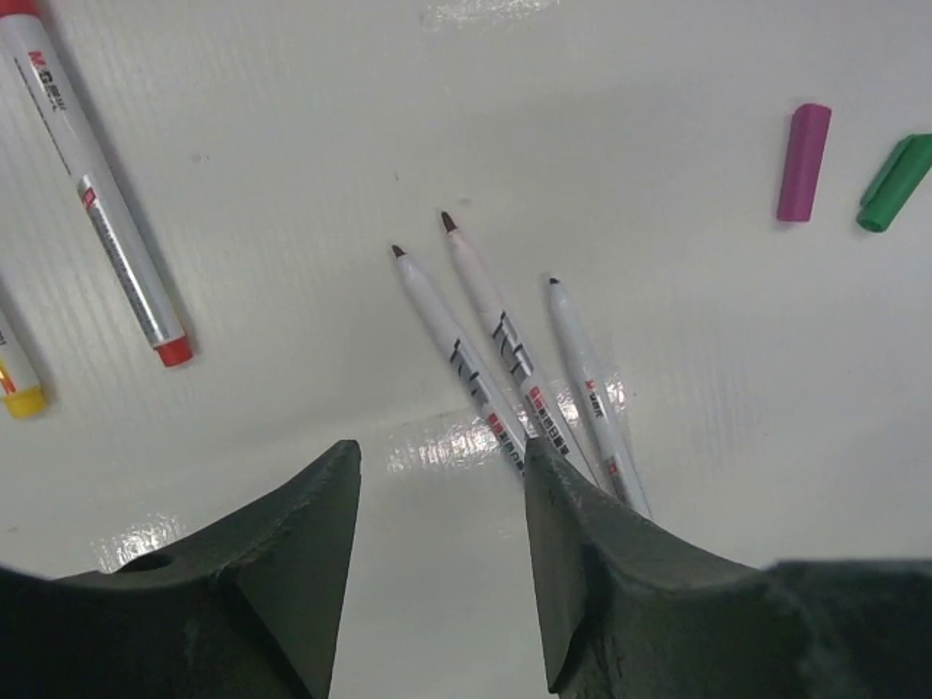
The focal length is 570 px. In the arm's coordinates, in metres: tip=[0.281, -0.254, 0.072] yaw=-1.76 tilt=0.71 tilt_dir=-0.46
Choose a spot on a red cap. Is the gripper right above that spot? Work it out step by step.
Red cap: pixel (176, 353)
Where the gripper would land: (414, 401)
Offset right in the image ≈ -0.074 m
Offset up in the image ≈ 0.021 m
Image right, in the arm's axes = (cos(yaw), sin(yaw)) = (cos(-1.76), sin(-1.76)) = (-0.188, -0.982)
Image up, in the arm's axes = (-sin(yaw), cos(yaw)) = (0.982, -0.188)
Move = offset right × image right + offset up × image up = -0.074 × (-0.188, -0.982) + 0.021 × (0.982, -0.188) = (0.035, 0.069) m
Target = tip + move = (0.281, -0.254) + (0.035, 0.069) = (0.316, -0.185) m
Distance to move = √(0.035² + 0.069²) = 0.077 m
Lined up (within 0.02 m)? 0.077 ≥ 0.02, so no
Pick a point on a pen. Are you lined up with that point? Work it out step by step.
Pen: pixel (60, 101)
Where the gripper would land: (414, 401)
Offset right in the image ≈ -0.099 m
Offset up in the image ≈ 0.094 m
Image right, in the arm's axes = (cos(yaw), sin(yaw)) = (cos(-1.76), sin(-1.76)) = (-0.188, -0.982)
Image up, in the arm's axes = (-sin(yaw), cos(yaw)) = (0.982, -0.188)
Move = offset right × image right + offset up × image up = -0.099 × (-0.188, -0.982) + 0.094 × (0.982, -0.188) = (0.111, 0.080) m
Target = tip + move = (0.281, -0.254) + (0.111, 0.080) = (0.392, -0.174) m
Distance to move = √(0.111² + 0.080²) = 0.137 m
Lined up (within 0.02 m)? 0.137 ≥ 0.02, so no
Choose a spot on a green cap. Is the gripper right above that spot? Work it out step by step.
Green cap: pixel (907, 163)
Where the gripper would land: (414, 401)
Offset right in the image ≈ 0.194 m
Offset up in the image ≈ 0.088 m
Image right, in the arm's axes = (cos(yaw), sin(yaw)) = (cos(-1.76), sin(-1.76)) = (-0.188, -0.982)
Image up, in the arm's axes = (-sin(yaw), cos(yaw)) = (0.982, -0.188)
Move = offset right × image right + offset up × image up = 0.194 × (-0.188, -0.982) + 0.088 × (0.982, -0.188) = (0.050, -0.207) m
Target = tip + move = (0.281, -0.254) + (0.050, -0.207) = (0.331, -0.461) m
Distance to move = √(0.050² + (-0.207)²) = 0.213 m
Lined up (within 0.02 m)? 0.213 ≥ 0.02, so no
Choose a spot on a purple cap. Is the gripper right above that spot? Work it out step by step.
Purple cap: pixel (810, 120)
Where the gripper would land: (414, 401)
Offset right in the image ≈ 0.146 m
Offset up in the image ≈ 0.101 m
Image right, in the arm's axes = (cos(yaw), sin(yaw)) = (cos(-1.76), sin(-1.76)) = (-0.188, -0.982)
Image up, in the arm's axes = (-sin(yaw), cos(yaw)) = (0.982, -0.188)
Move = offset right × image right + offset up × image up = 0.146 × (-0.188, -0.982) + 0.101 × (0.982, -0.188) = (0.072, -0.162) m
Target = tip + move = (0.281, -0.254) + (0.072, -0.162) = (0.353, -0.416) m
Distance to move = √(0.072² + (-0.162)²) = 0.177 m
Lined up (within 0.02 m)? 0.177 ≥ 0.02, so no
